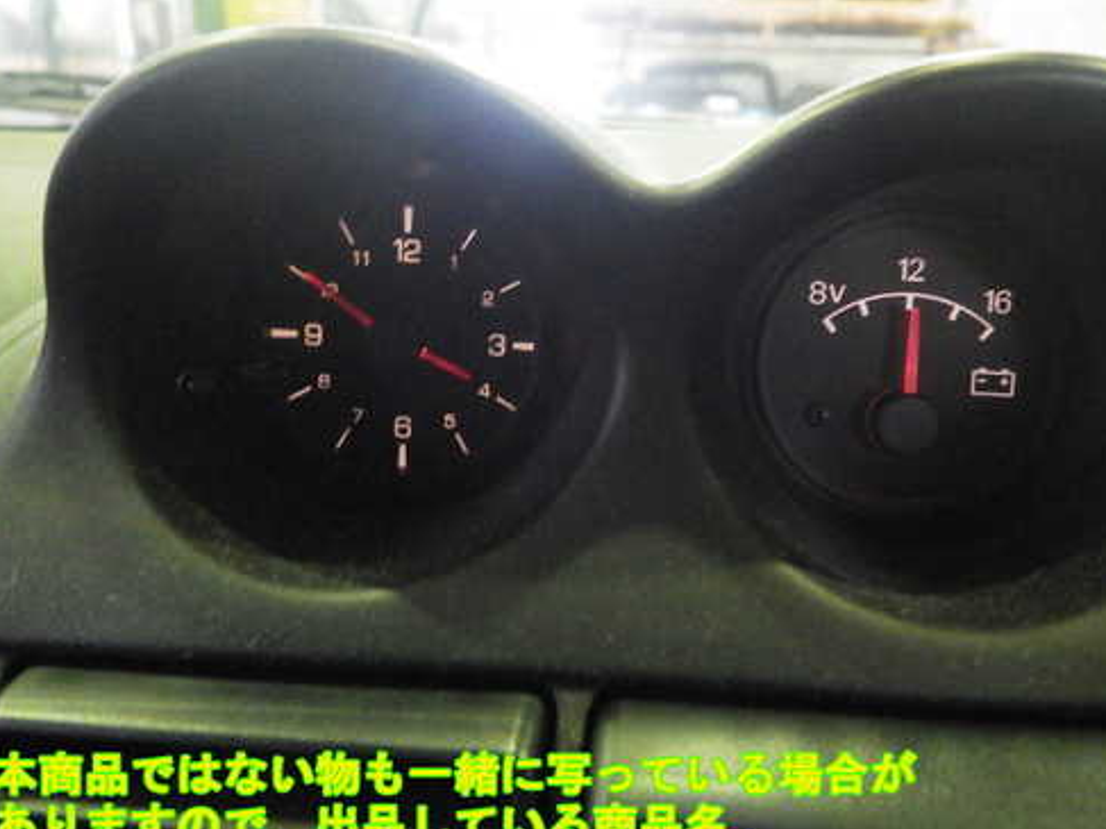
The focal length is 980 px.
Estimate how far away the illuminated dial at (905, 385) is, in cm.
20.5
